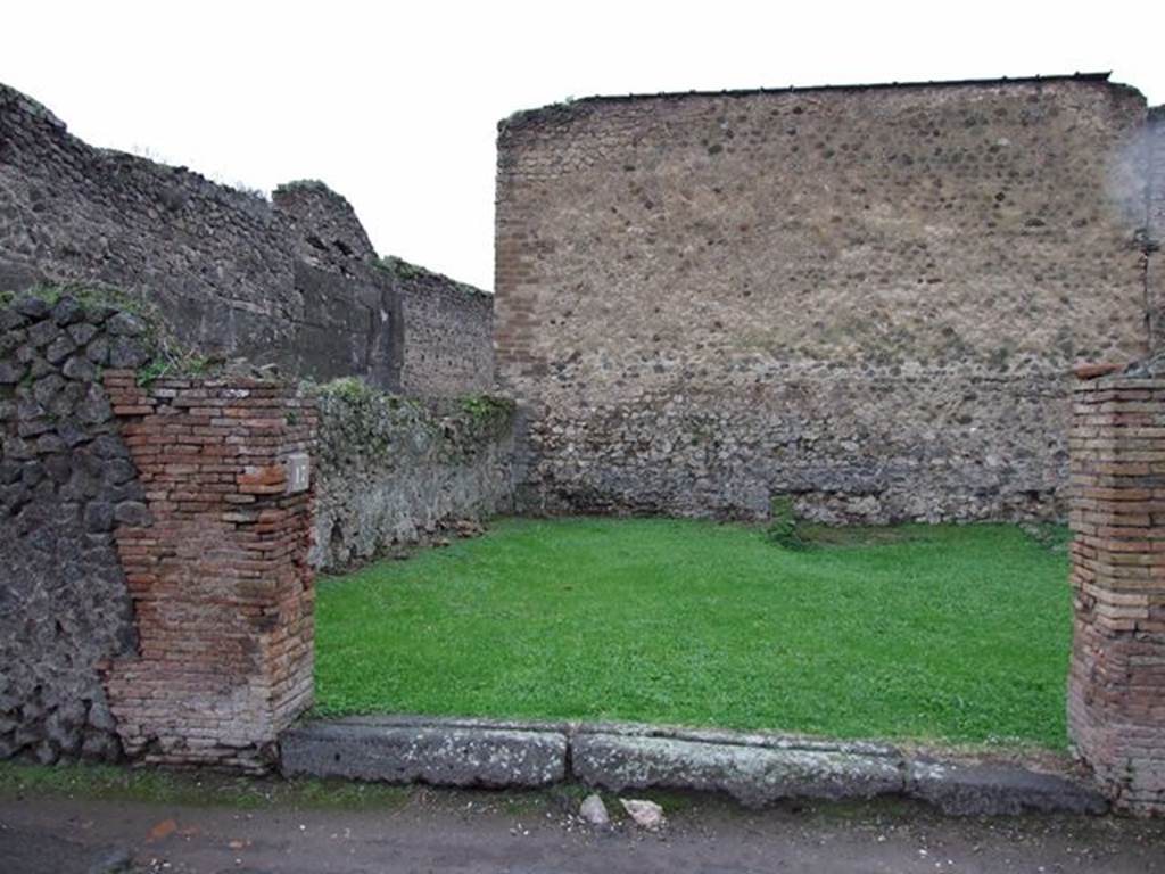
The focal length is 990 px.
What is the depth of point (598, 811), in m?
4.01
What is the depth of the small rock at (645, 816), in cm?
398.5
